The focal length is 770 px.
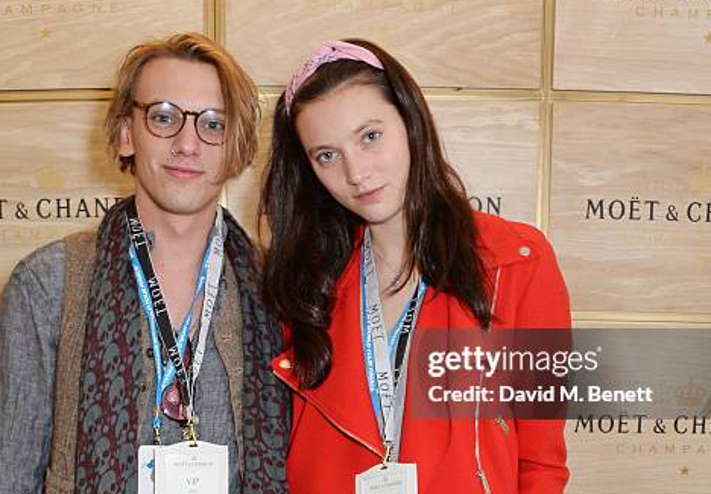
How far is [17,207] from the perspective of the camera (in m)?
2.42

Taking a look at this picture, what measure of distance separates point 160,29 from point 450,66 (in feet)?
3.01

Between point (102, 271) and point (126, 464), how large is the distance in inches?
15.4

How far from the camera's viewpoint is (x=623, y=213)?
2483mm

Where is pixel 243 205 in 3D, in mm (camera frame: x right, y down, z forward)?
(-363, -133, 2484)

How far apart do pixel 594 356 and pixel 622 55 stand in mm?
957

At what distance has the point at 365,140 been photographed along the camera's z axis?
1550 millimetres

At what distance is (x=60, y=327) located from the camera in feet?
4.96

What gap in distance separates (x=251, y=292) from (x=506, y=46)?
4.14ft

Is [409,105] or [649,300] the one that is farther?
[649,300]

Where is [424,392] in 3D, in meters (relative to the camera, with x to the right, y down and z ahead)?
(0.14, 0.29, 1.52)

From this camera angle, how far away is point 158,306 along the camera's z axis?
1584 mm

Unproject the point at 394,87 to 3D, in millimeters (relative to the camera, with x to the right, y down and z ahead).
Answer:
(79, -329, 1595)

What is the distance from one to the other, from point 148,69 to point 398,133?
54cm

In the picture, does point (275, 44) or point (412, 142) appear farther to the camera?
point (275, 44)

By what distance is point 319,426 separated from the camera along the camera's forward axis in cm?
160

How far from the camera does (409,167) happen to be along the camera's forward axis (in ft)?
5.28

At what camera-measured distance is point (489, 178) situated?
8.08ft

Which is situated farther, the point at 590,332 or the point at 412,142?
the point at 590,332

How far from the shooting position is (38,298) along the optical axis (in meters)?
1.49

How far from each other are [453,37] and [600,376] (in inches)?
46.5
